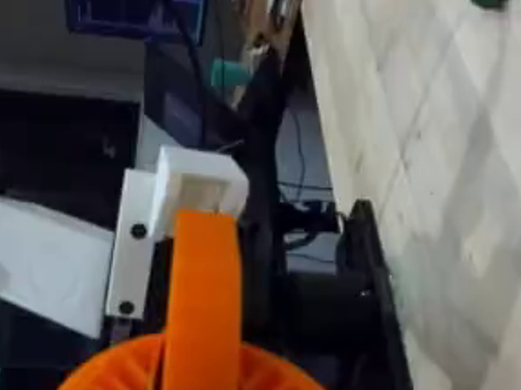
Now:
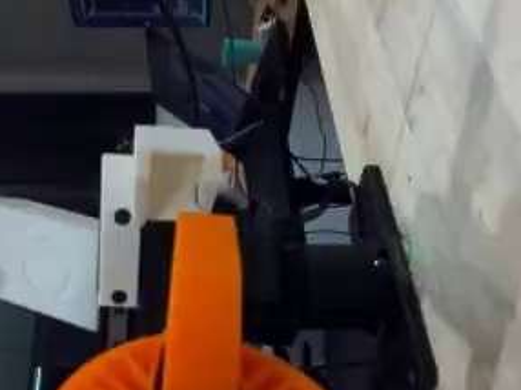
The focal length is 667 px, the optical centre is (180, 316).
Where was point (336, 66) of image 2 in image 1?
[332, 102]
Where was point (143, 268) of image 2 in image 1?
[151, 281]
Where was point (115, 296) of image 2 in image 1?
[123, 306]
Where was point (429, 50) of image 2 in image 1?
[429, 98]
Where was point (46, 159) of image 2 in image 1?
[22, 159]
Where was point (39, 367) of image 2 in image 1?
out of view
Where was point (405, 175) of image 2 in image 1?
[396, 214]
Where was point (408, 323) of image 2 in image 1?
[391, 355]
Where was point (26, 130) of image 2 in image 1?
[4, 128]
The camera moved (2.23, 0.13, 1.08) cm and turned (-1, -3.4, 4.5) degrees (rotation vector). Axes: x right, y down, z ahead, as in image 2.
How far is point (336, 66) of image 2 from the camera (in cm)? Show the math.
Same point in image 1: (332, 102)
Lens distortion: small
Without the rotation = (332, 102) rotated by (1, 3.4, -4.5) degrees = (357, 73)
Parallax in x = 357 − 336 = 21 px
Pixels from centre = 357 − 180 = 177 px
Depth = (focal length × move right − pixels from centre × move ahead) ÷ parallax = (667 × 2.23 − 177 × 1.08) ÷ 21 = (1487.41 − 191.16) ÷ 21 = 1296.25 ÷ 21 = 61.7 cm
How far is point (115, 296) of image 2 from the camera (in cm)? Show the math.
Same point in image 1: (123, 306)
Lens distortion: small
Without the rotation = (123, 306) rotated by (1, 3.4, -4.5) degrees = (162, 297)
Parallax in x = 162 − 115 = 47 px
Pixels from centre = 162 − 180 = -18 px
Depth = (focal length × move right − pixels from centre × move ahead) ÷ parallax = (667 × 2.23 − (-18) × 1.08) ÷ 47 = (1487.41 − (-19.44)) ÷ 47 = 1506.85 ÷ 47 = 32.1 cm
